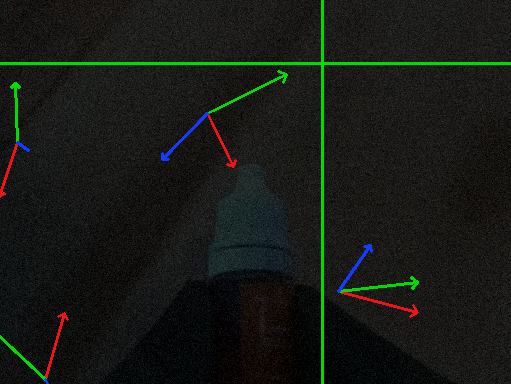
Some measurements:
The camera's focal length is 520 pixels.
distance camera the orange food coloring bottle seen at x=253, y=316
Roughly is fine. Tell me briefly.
Depth: 0.09 m.
